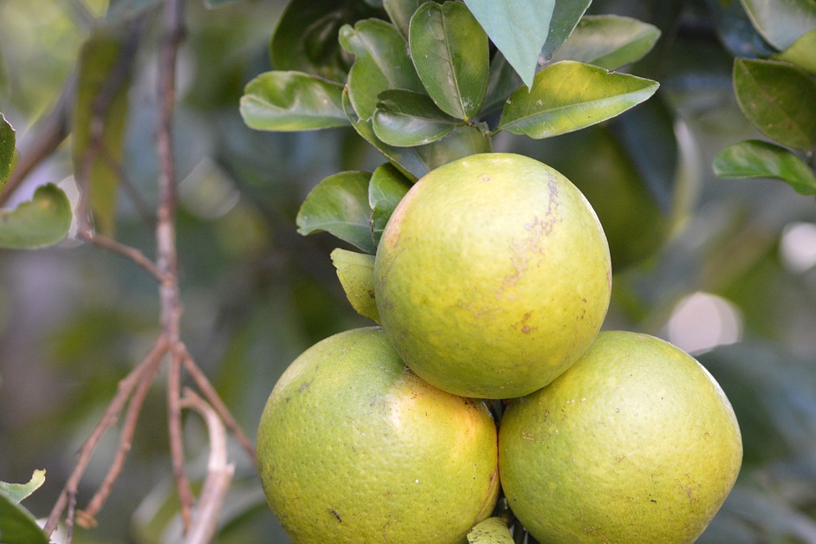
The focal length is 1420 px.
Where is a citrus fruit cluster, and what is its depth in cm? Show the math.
Pixel: (449, 376)
Opposite edges: (269, 399), (722, 392)
Apparent span = √((722 - 269)² + (399 - 392)²) = 453 px
Real span ≈ 14.0 cm
Distance = focal length · real span / apparent span = 1420 · 14.0 / 453 = 43.9 cm
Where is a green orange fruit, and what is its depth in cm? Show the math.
Pixel: (492, 275)
Opposite edges: (461, 395), (526, 158)
Apparent span = √((526 - 461)² + (395 - 158)²) = 246 px
Real span ≈ 7.2 cm
Distance = focal length · real span / apparent span = 1420 · 7.2 / 246 = 41.6 cm
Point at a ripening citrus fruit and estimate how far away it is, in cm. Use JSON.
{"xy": [373, 460], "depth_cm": 44.2}
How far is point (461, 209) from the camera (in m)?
0.416
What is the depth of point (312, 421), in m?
0.450
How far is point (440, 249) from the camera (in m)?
0.416
